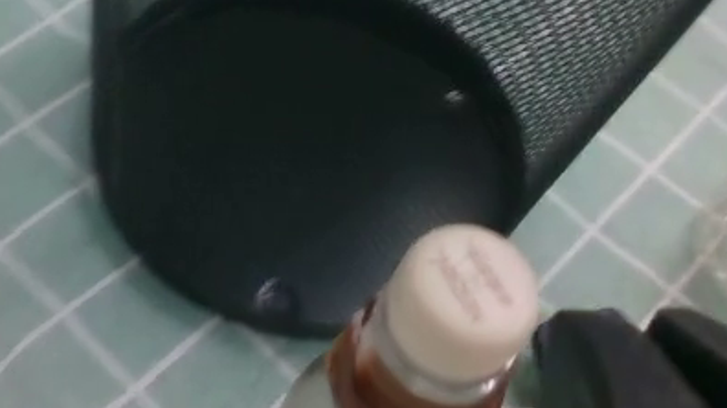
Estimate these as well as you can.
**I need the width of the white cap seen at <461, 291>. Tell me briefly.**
The white cap seen at <461, 291> is roughly 3.1 centimeters across.

